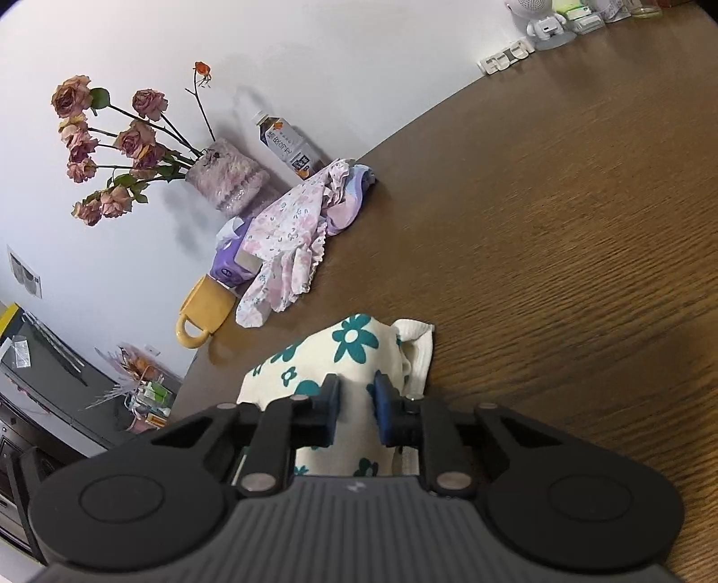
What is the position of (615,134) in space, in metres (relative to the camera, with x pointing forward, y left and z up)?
(0.175, -0.198, 0.130)

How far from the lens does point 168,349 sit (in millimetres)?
1492

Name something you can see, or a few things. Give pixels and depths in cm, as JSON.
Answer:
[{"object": "white ribbed hem", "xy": [420, 345], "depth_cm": 19.3}]

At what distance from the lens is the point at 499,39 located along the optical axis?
0.416 metres

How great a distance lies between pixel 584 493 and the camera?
0.146 ft

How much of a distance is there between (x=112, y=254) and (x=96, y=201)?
1.890 ft

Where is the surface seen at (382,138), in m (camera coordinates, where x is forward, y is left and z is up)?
(0.616, -0.051, 0.331)

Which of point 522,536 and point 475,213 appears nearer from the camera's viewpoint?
point 522,536

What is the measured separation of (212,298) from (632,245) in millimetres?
614

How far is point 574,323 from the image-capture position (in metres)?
0.137

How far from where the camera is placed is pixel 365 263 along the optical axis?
0.326 meters

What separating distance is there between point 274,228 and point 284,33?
1.295 ft

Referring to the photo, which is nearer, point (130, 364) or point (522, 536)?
point (522, 536)

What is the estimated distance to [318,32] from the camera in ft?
1.524

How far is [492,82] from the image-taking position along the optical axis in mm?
420

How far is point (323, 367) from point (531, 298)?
11.6 cm

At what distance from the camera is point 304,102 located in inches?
22.91

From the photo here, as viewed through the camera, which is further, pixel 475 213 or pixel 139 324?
pixel 139 324
